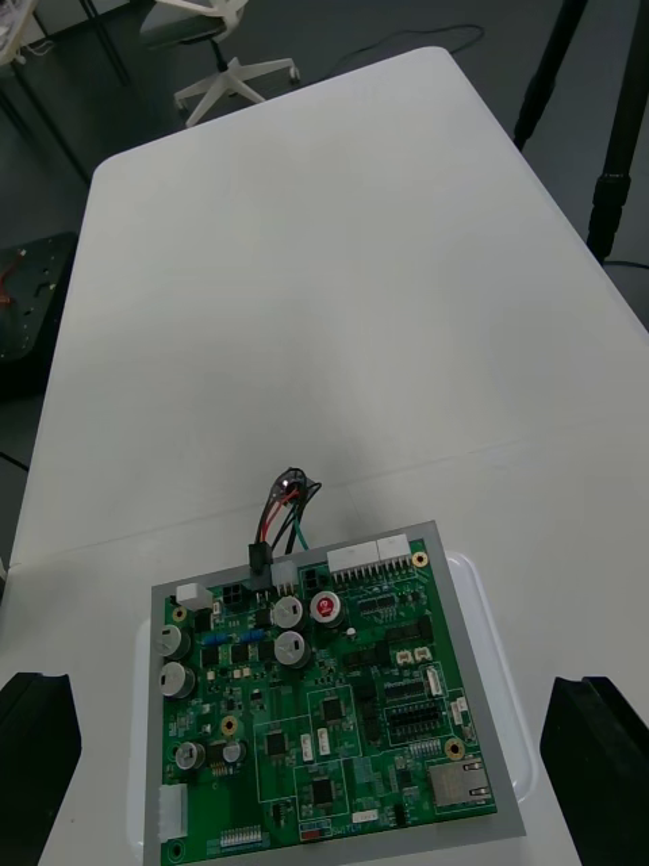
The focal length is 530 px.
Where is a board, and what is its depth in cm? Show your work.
Pixel: (371, 701)
Opposite edges: (163, 722), (458, 672)
Size in the image = sqrt((458 - 163)^2 + (722 - 672)^2) = 299 px
Physical size: about 17.2 cm
Distance from the camera = focal length * physical size / size in the image = 530 * 17.2 / 299 = 30.5 cm
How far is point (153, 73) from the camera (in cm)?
315.3
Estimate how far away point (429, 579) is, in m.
0.31
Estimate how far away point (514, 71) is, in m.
2.14
